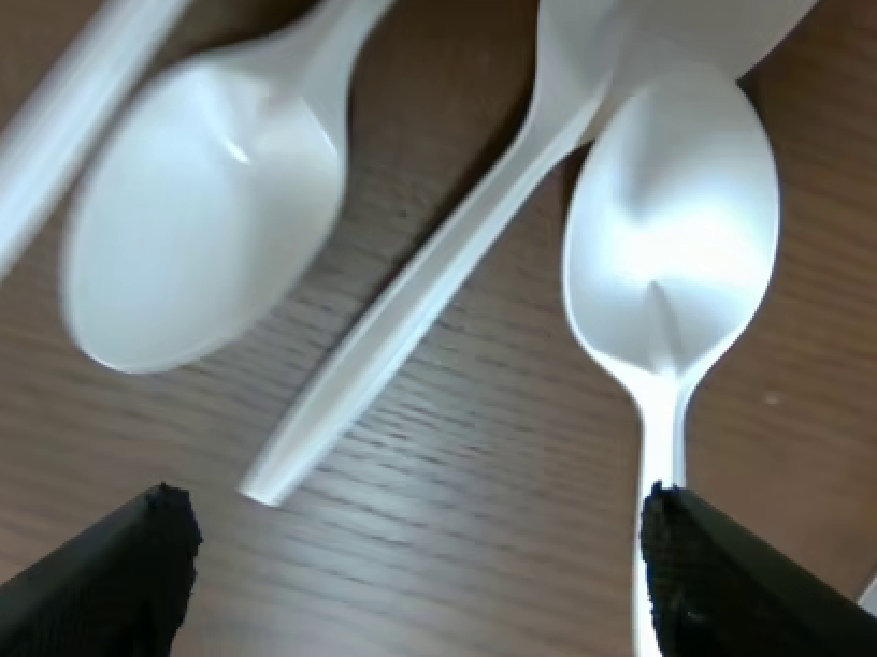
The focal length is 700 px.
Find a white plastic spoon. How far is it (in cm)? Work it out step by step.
Pixel: (213, 187)
Opposite edges: (184, 62), (345, 162)
Size in pixels = sqrt((345 - 184)^2 + (162 - 62)^2) = 190 px
Actual size: about 3.0 cm
Distance from the camera = focal length * actual size / size in pixels = 700 * 3.0 / 190 = 11.1 cm
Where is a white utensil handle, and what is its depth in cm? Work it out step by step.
Pixel: (370, 355)
Opposite edges: (396, 277), (440, 312)
Size in pixels = sqrt((440 - 396)^2 + (312 - 277)^2) = 56 px
Actual size: about 1.1 cm
Distance from the camera = focal length * actual size / size in pixels = 700 * 1.1 / 56 = 13.8 cm
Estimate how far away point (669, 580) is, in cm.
8.6
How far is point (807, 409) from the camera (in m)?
0.15
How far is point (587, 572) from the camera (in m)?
0.17
